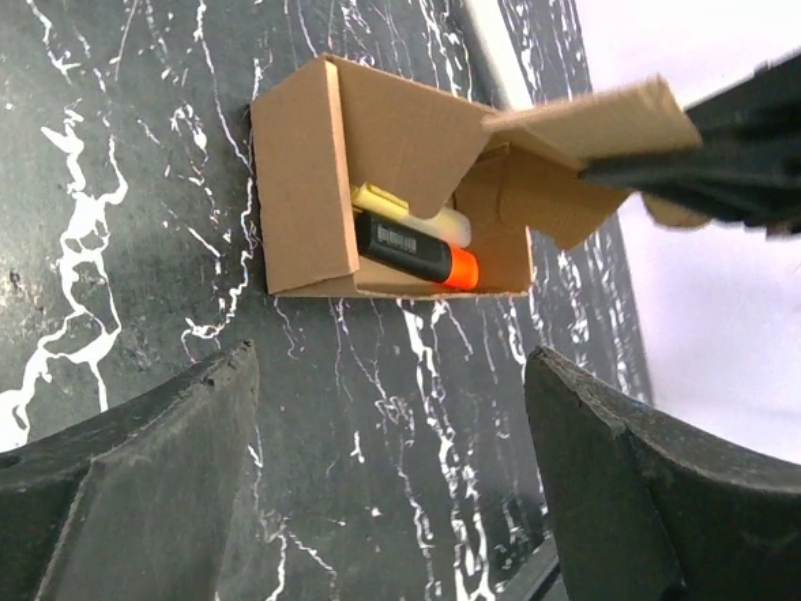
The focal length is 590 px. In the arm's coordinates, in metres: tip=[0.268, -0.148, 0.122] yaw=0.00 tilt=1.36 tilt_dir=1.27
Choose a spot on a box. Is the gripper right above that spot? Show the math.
Box: at (354, 126)
Going straight down, the gripper lands at: (145, 392)
Gap right in the picture ≈ 0.050 m
Gap up in the picture ≈ 0.117 m
Picture right, in the arm's axes = (cos(yaw), sin(yaw)) = (cos(0.00), sin(0.00)) = (1.000, 0.000)
Picture up, in the arm's axes = (-sin(yaw), cos(yaw)) = (0.000, 1.000)
Move = gap right × picture right + gap up × picture up = 0.050 × (1.000, 0.000) + 0.117 × (0.000, 1.000) = (0.050, 0.117) m
Goal = tip + move = (0.268, -0.148) + (0.050, 0.117) = (0.318, -0.031) m
Length of the move = √(0.050² + 0.117²) = 0.127 m
Lined up (within 0.02 m)? 0.127 ≥ 0.02, so no
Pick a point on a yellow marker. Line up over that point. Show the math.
Yellow marker: at (382, 201)
Going straight down, the gripper lands at: (145, 392)
Gap right in the picture ≈ 0.090 m
Gap up in the picture ≈ 0.102 m
Picture right, in the arm's axes = (cos(yaw), sin(yaw)) = (cos(0.00), sin(0.00)) = (1.000, 0.000)
Picture up, in the arm's axes = (-sin(yaw), cos(yaw)) = (0.000, 1.000)
Move = gap right × picture right + gap up × picture up = 0.090 × (1.000, 0.000) + 0.102 × (0.000, 1.000) = (0.090, 0.102) m
Goal = tip + move = (0.268, -0.148) + (0.090, 0.102) = (0.358, -0.046) m
Length of the move = √(0.090² + 0.102²) = 0.136 m
Lined up before moving (within 0.02 m)? 0.136 ≥ 0.02, so no
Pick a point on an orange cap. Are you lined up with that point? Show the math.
Orange cap: at (466, 271)
Going straight down, the gripper lands at: (145, 392)
Gap right in the picture ≈ 0.177 m
Gap up in the picture ≈ 0.091 m
Picture right, in the arm's axes = (cos(yaw), sin(yaw)) = (cos(0.00), sin(0.00)) = (1.000, 0.000)
Picture up, in the arm's axes = (-sin(yaw), cos(yaw)) = (0.000, 1.000)
Move = gap right × picture right + gap up × picture up = 0.177 × (1.000, 0.000) + 0.091 × (0.000, 1.000) = (0.177, 0.091) m
Goal = tip + move = (0.268, -0.148) + (0.177, 0.091) = (0.445, -0.057) m
Length of the move = √(0.177² + 0.091²) = 0.199 m
Lined up (within 0.02 m)? 0.199 ≥ 0.02, so no
